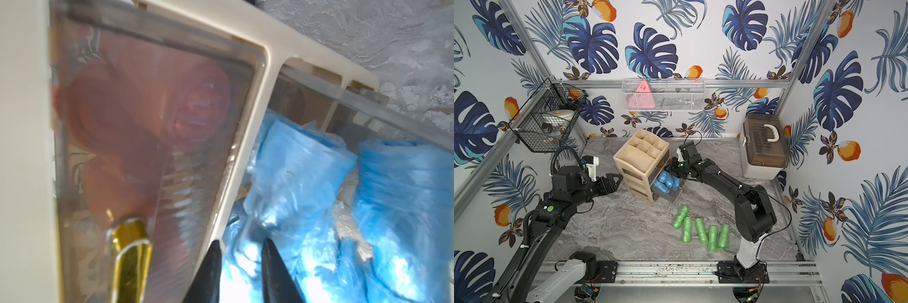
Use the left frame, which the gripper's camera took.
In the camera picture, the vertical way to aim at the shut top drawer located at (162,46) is up.
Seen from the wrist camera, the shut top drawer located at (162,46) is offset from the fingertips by 1.0 inches left.
